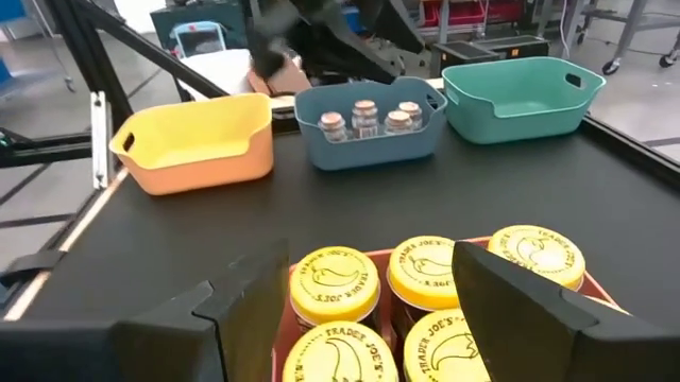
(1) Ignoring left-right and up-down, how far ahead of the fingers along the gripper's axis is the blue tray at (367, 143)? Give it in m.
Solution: 0.355 m
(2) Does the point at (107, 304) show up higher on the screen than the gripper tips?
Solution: no
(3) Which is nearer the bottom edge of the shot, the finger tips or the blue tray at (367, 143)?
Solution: the finger tips
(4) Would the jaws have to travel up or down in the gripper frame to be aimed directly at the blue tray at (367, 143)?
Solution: down
